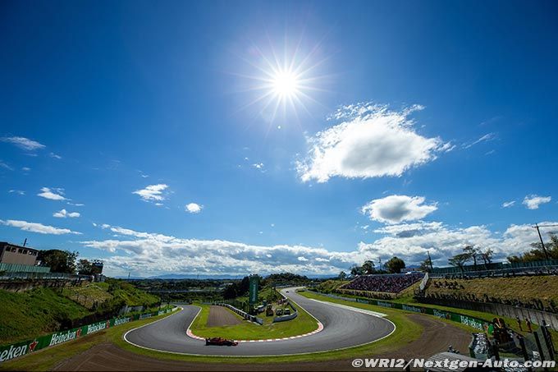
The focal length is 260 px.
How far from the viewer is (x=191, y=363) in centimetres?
2414

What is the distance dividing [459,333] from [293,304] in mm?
49468

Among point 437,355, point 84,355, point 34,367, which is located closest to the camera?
point 437,355

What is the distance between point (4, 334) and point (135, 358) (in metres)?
23.1

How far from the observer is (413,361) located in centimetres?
2169

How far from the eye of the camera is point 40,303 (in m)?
45.9

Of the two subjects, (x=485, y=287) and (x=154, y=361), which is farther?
(x=485, y=287)

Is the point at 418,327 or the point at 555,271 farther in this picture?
the point at 555,271

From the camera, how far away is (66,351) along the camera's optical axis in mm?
28984

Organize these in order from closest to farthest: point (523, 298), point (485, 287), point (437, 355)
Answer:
point (437, 355) → point (523, 298) → point (485, 287)

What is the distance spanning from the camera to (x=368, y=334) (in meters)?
33.8

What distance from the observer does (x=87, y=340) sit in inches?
1384

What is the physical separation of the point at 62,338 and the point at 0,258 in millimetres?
47511

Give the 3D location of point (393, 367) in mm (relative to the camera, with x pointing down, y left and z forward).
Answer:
(14431, -9109, 20625)

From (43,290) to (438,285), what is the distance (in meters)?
89.6

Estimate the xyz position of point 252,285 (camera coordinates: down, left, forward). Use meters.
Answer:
(22.84, 6.14, 59.62)

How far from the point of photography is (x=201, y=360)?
25.0 meters

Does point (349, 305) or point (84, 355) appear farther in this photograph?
point (349, 305)

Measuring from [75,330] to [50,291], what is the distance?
80.9 feet

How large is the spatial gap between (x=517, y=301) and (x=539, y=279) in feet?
29.9

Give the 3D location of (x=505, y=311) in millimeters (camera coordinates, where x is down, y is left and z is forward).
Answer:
(18089, -32572, 37344)

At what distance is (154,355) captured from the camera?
27484 millimetres

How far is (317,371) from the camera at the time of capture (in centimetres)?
2081
